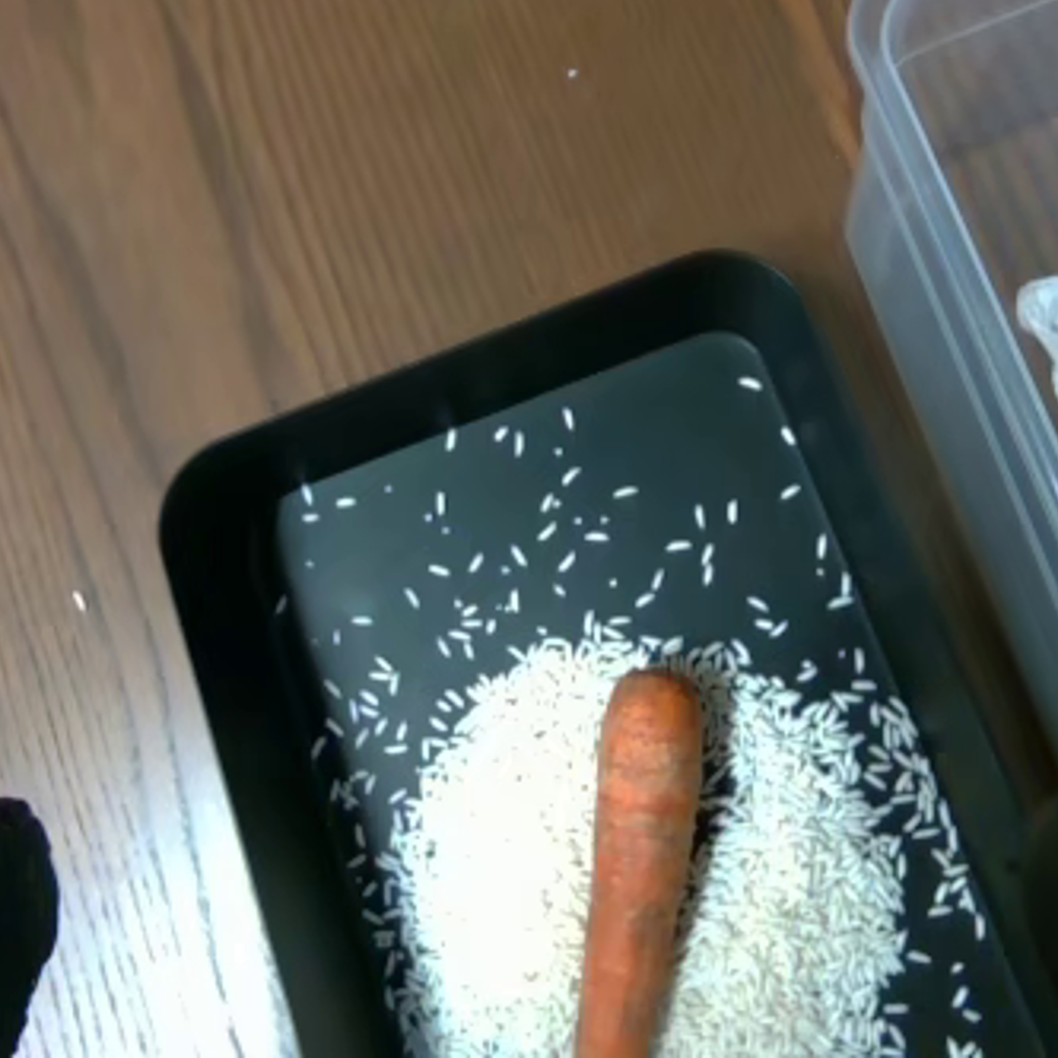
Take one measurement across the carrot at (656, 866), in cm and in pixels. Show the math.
Physical span ≈ 2.5 cm
Endpoints: (596, 861), (691, 869)
Apparent span = √((691 - 596)² + (869 - 861)²) = 95 px
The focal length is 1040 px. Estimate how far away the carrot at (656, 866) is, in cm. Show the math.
Distance from the camera = focal length × physical span / apparent span = 1040 × 2.5 / 95 = 27.4 cm
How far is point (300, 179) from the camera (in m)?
0.341
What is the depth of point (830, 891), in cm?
28.0
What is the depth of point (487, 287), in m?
0.325
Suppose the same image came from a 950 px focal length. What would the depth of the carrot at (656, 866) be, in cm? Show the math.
Distance from the camera = focal length × physical span / apparent span = 950 × 2.5 / 95 = 25.0 cm
